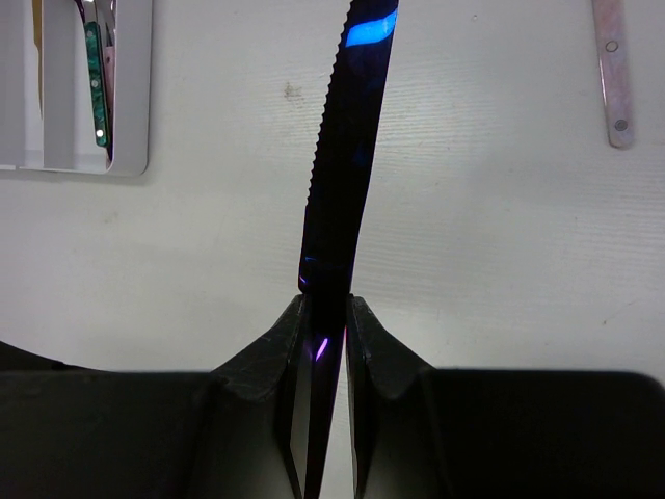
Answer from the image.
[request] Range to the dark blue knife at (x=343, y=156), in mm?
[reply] 130 millimeters.
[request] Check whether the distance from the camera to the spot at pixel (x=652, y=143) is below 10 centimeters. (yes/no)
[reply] No.
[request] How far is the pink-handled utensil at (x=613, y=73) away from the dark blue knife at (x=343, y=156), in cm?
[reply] 20.5 centimeters.
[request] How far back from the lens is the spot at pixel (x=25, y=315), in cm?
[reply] 47.9 centimeters.
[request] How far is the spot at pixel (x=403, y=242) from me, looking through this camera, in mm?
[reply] 296 millimeters.
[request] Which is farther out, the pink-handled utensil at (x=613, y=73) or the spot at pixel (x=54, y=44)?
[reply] The spot at pixel (x=54, y=44).
